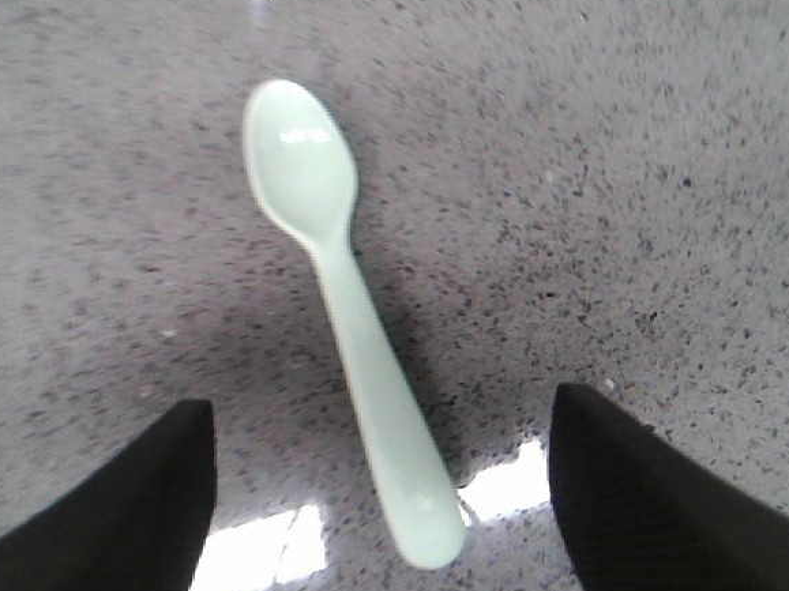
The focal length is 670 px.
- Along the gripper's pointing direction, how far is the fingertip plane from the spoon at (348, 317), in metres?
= 0.094
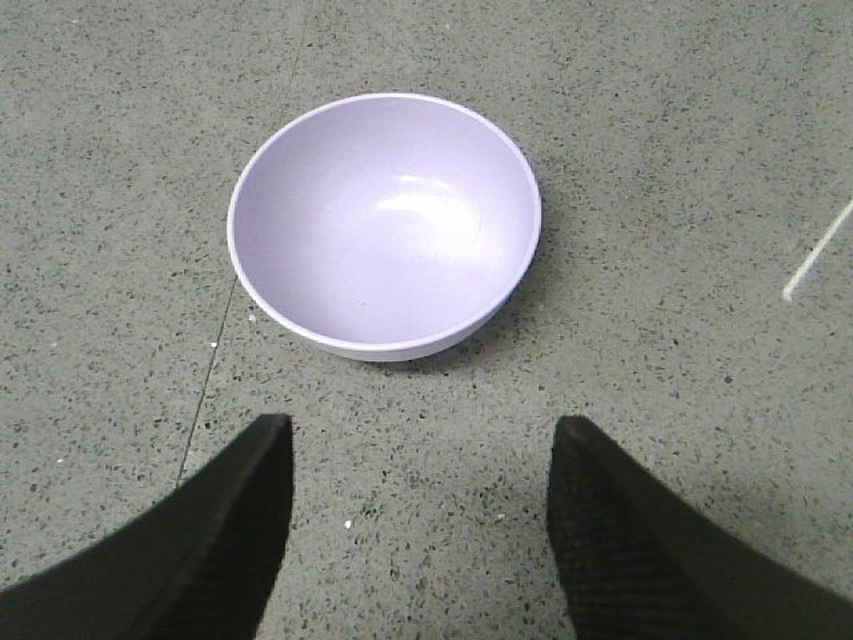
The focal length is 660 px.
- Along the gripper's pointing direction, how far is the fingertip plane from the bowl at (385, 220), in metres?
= 0.229
